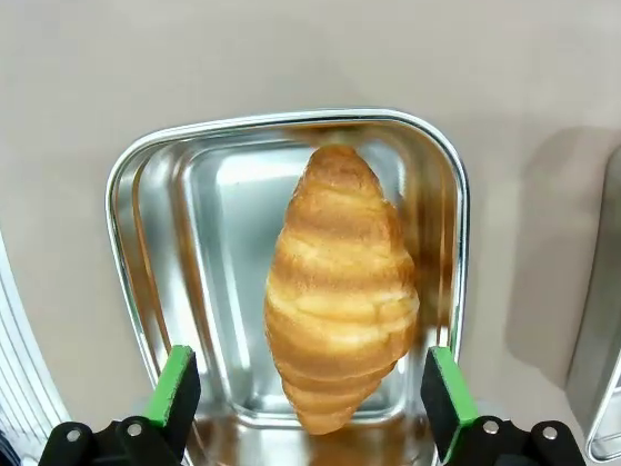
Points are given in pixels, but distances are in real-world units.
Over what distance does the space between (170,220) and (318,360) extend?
8.8 centimetres

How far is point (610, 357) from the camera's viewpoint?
0.495 ft

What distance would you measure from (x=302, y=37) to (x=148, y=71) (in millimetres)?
76

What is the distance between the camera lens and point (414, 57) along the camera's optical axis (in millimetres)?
162

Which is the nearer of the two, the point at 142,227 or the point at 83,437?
the point at 83,437

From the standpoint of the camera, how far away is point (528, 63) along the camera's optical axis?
15.6cm

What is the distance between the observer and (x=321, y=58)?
16.6 centimetres

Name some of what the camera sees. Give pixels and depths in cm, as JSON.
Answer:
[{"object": "bread", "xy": [341, 290], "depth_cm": 15.1}]

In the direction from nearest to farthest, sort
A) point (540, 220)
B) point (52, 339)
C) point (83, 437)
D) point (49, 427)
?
1. point (83, 437)
2. point (540, 220)
3. point (52, 339)
4. point (49, 427)

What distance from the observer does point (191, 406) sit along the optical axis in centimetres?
11.6

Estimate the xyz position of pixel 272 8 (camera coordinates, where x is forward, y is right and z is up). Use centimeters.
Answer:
(16.0, -1.7, 10.0)

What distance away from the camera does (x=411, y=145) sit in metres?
0.157

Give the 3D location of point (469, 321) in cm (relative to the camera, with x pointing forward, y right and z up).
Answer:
(19.9, 8.5, -4.7)

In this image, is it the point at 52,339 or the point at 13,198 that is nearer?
the point at 13,198

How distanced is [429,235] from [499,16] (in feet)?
0.353

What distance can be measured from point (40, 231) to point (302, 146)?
0.549ft

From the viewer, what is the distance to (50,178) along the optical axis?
194 mm

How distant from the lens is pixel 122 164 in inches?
5.05
